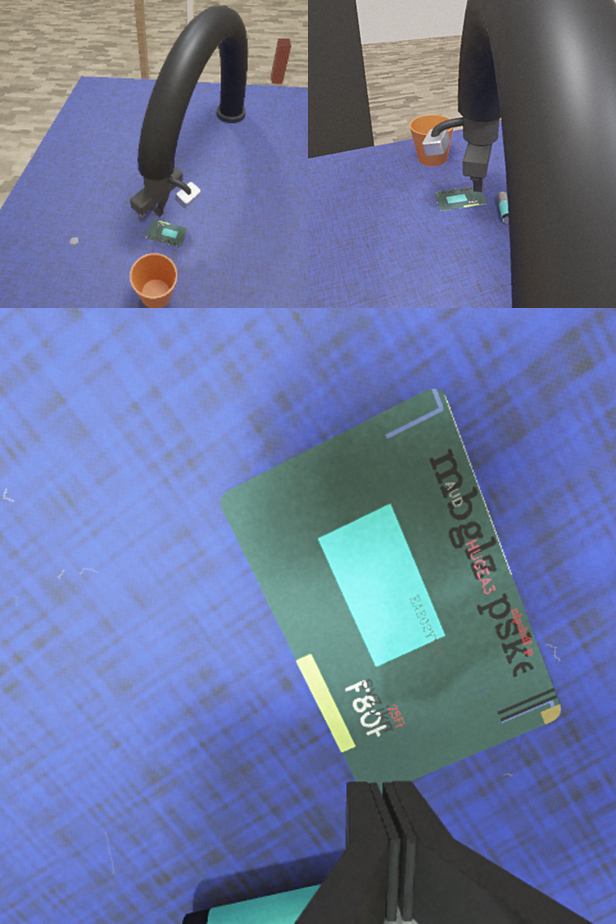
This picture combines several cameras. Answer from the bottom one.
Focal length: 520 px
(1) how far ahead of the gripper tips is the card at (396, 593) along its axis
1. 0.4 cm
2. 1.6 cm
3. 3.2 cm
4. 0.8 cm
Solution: 3. 3.2 cm
